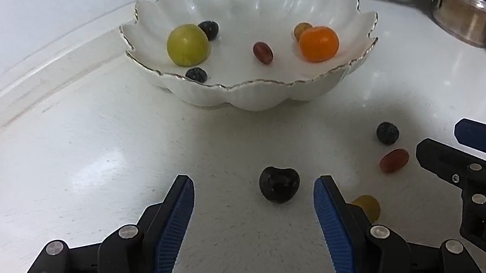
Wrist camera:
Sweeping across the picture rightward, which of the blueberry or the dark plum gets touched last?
the blueberry
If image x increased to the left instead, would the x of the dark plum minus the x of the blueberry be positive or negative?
positive
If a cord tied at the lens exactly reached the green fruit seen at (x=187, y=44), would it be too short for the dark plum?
no
